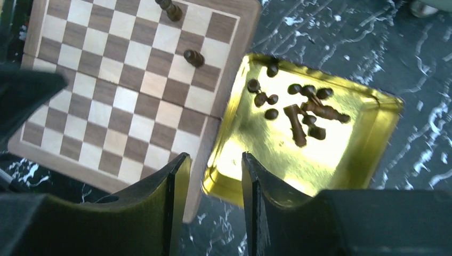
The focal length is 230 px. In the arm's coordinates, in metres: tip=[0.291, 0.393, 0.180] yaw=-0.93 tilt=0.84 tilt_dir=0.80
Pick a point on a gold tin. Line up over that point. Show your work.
Gold tin: at (335, 164)
Where the gripper would land: (239, 138)
Error right in the picture ≈ 0.120 m
Error up in the picture ≈ -0.032 m
Picture right, in the arm's axes = (cos(yaw), sin(yaw)) = (cos(-0.93), sin(-0.93)) = (0.598, -0.802)
Picture up, in the arm's axes = (-sin(yaw), cos(yaw)) = (0.802, 0.598)
Move = error right × picture right + error up × picture up = 0.120 × (0.598, -0.802) + (-0.032) × (0.802, 0.598) = (0.046, -0.115) m
Goal = tip + move = (0.291, 0.393) + (0.046, -0.115) = (0.337, 0.278) m
Distance to move = √(0.046² + (-0.115)²) = 0.124 m
Lined up already (within 0.02 m)? 0.124 ≥ 0.02, so no
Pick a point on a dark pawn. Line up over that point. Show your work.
Dark pawn: at (193, 57)
Where the gripper would land: (239, 138)
Error right in the picture ≈ -0.042 m
Error up in the picture ≈ 0.091 m
Picture right, in the arm's axes = (cos(yaw), sin(yaw)) = (cos(-0.93), sin(-0.93)) = (0.598, -0.802)
Picture up, in the arm's axes = (-sin(yaw), cos(yaw)) = (0.802, 0.598)
Move = error right × picture right + error up × picture up = -0.042 × (0.598, -0.802) + 0.091 × (0.802, 0.598) = (0.048, 0.088) m
Goal = tip + move = (0.291, 0.393) + (0.048, 0.088) = (0.339, 0.481) m
Distance to move = √(0.048² + 0.088²) = 0.100 m
Lined up already (within 0.02 m)? 0.100 ≥ 0.02, so no
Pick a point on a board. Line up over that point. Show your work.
Board: at (135, 112)
Where the gripper would land: (239, 138)
Error right in the picture ≈ -0.130 m
Error up in the picture ≈ 0.035 m
Picture right, in the arm's axes = (cos(yaw), sin(yaw)) = (cos(-0.93), sin(-0.93)) = (0.598, -0.802)
Picture up, in the arm's axes = (-sin(yaw), cos(yaw)) = (0.802, 0.598)
Move = error right × picture right + error up × picture up = -0.130 × (0.598, -0.802) + 0.035 × (0.802, 0.598) = (-0.050, 0.125) m
Goal = tip + move = (0.291, 0.393) + (-0.050, 0.125) = (0.241, 0.518) m
Distance to move = √((-0.050)² + 0.125²) = 0.135 m
Lined up already (within 0.02 m)? 0.135 ≥ 0.02, so no
